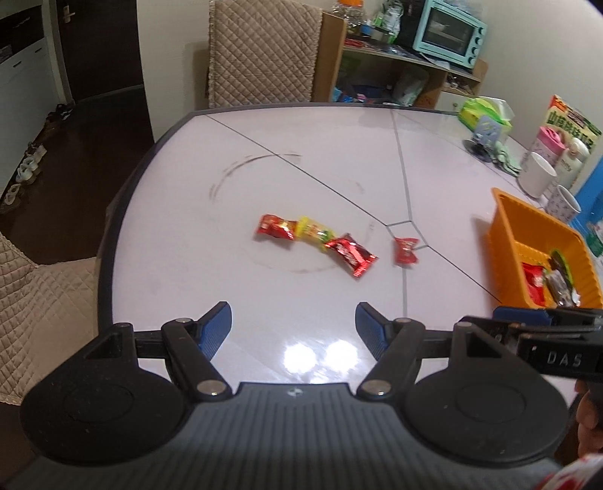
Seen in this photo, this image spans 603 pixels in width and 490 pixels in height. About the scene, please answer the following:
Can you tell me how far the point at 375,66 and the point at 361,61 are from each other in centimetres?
9.1

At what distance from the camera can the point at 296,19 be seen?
853mm

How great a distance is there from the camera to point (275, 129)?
19.02 inches

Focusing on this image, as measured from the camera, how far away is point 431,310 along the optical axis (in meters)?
0.292

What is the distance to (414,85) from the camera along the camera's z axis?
1.185 meters

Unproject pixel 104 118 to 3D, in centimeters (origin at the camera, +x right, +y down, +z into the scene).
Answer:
(-157.4, -98.9, 178.7)

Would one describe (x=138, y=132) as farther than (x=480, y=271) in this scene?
Yes

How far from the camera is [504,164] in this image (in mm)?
530

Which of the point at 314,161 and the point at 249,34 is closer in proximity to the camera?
the point at 314,161

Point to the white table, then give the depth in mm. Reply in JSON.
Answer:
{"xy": [264, 181], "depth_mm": 391}

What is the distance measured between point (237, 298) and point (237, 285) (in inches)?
0.57

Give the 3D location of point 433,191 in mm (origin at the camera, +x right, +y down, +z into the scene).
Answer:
(235, -80, 432)

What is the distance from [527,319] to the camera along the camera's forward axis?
0.524ft

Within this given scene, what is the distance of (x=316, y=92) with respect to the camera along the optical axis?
1083 millimetres

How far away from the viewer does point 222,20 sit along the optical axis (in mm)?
777

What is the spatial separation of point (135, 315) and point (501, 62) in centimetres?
171.8

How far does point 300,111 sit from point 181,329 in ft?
1.786

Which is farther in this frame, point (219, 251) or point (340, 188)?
point (340, 188)
